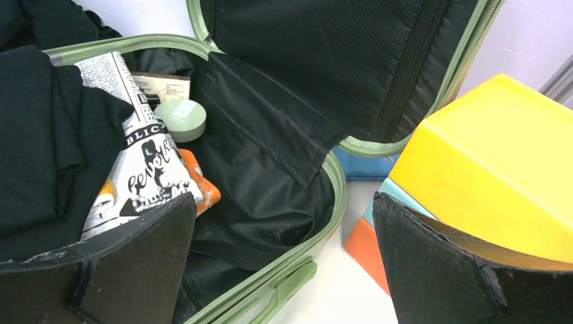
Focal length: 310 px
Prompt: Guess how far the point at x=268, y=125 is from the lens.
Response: 40.7 centimetres

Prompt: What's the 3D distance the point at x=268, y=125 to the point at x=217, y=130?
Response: 10.0 centimetres

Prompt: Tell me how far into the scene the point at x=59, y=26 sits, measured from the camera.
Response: 55.6 centimetres

